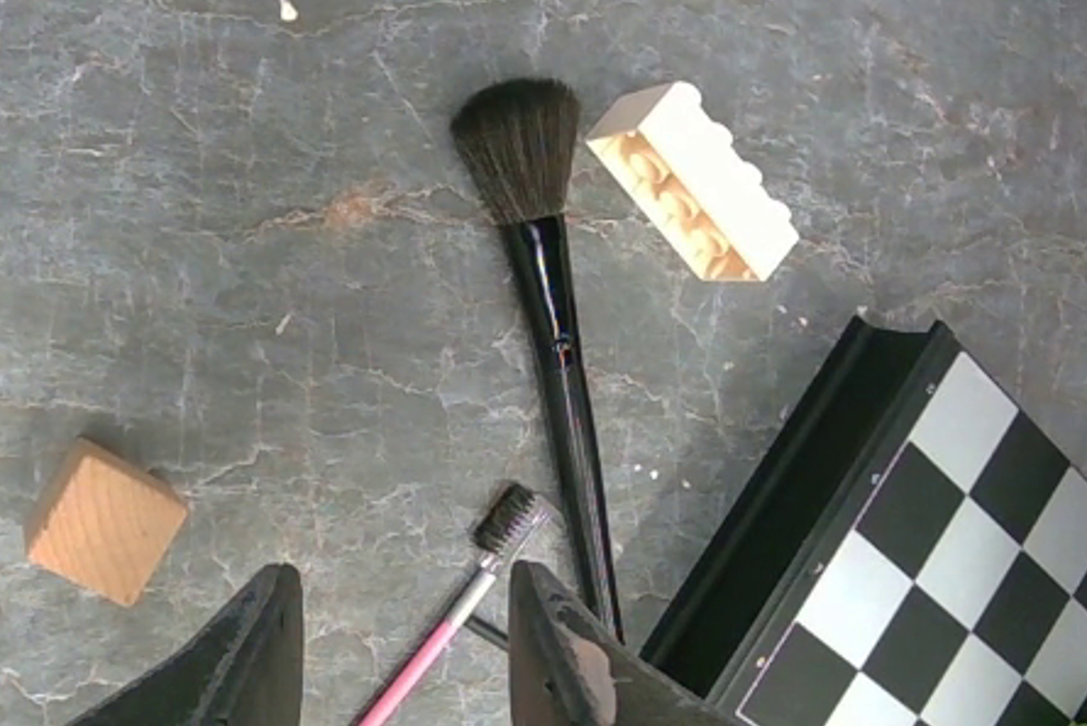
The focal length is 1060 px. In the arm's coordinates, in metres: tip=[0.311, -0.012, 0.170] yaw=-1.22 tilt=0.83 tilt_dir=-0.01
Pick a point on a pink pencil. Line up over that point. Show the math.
Pink pencil: at (438, 639)
Where the gripper would land: (200, 451)
Gap right in the image ≈ 0.072 m
Gap up in the image ≈ -0.062 m
Image right, in the arm's axes = (cos(yaw), sin(yaw)) = (cos(-1.22), sin(-1.22)) = (0.344, -0.939)
Image up, in the arm's axes = (-sin(yaw), cos(yaw)) = (0.939, 0.344)
Move = gap right · image right + gap up · image up = 0.072 · (0.344, -0.939) + (-0.062) · (0.939, 0.344) = (-0.033, -0.089) m
Goal = tip + move = (0.311, -0.012) + (-0.033, -0.089) = (0.278, -0.101) m
Length of the move = √((-0.033)² + (-0.089)²) = 0.095 m
Already lined up (within 0.02 m)? 0.095 ≥ 0.02, so no
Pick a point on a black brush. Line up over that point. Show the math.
Black brush: at (560, 375)
Where the gripper would land: (200, 451)
Gap right in the image ≈ 0.108 m
Gap up in the image ≈ 0.020 m
Image right, in the arm's axes = (cos(yaw), sin(yaw)) = (cos(-1.22), sin(-1.22)) = (0.344, -0.939)
Image up, in the arm's axes = (-sin(yaw), cos(yaw)) = (0.939, 0.344)
Move = gap right · image right + gap up · image up = 0.108 · (0.344, -0.939) + 0.020 · (0.939, 0.344) = (0.056, -0.095) m
Goal = tip + move = (0.311, -0.012) + (0.056, -0.095) = (0.367, -0.107) m
Length of the move = √(0.056² + (-0.095)²) = 0.110 m
Already lined up (within 0.02 m)? 0.110 ≥ 0.02, so no
